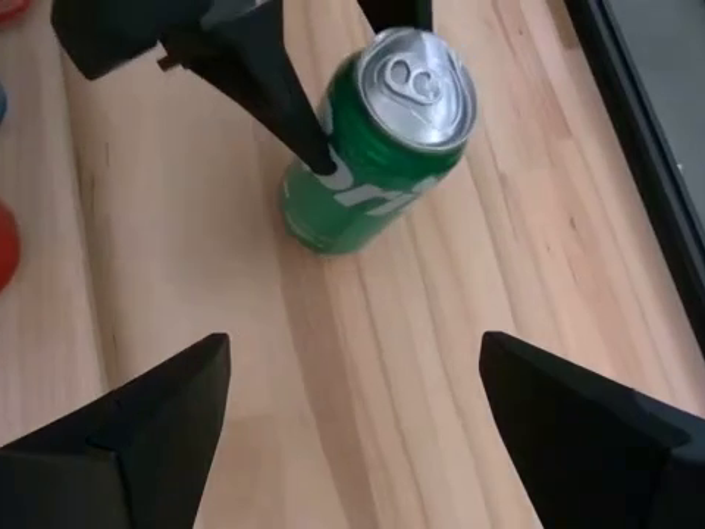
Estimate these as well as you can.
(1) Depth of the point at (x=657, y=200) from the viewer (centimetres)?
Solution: Depth: 36.1 cm.
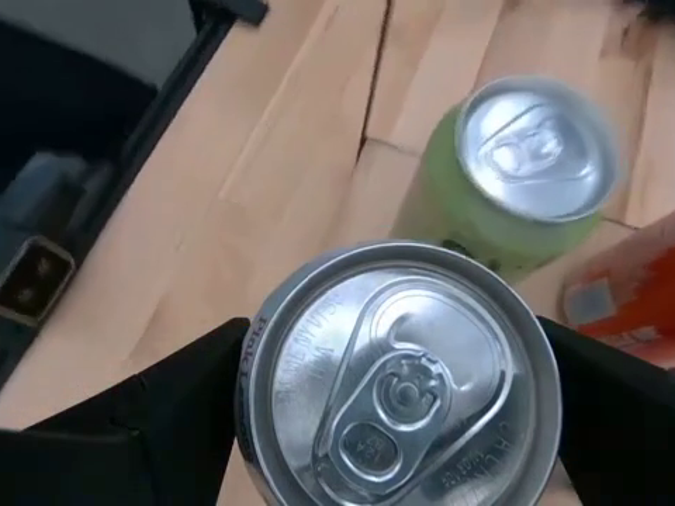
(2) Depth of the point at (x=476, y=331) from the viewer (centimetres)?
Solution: Depth: 8.2 cm.
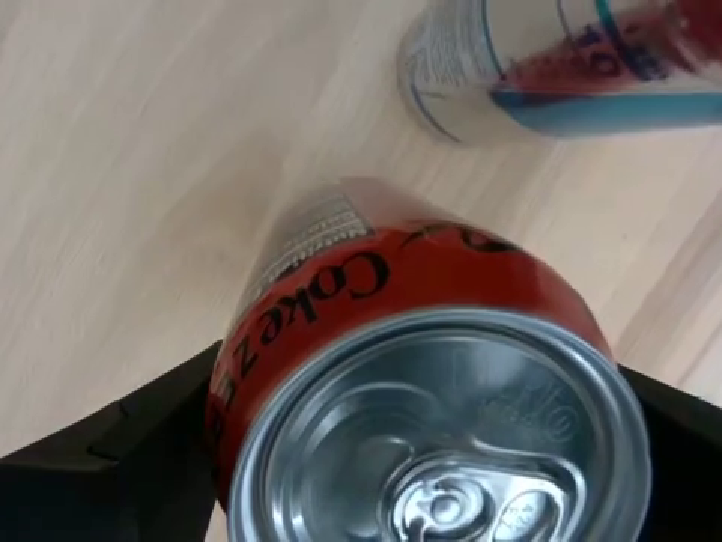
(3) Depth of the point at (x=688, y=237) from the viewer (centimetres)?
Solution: Depth: 25.3 cm.
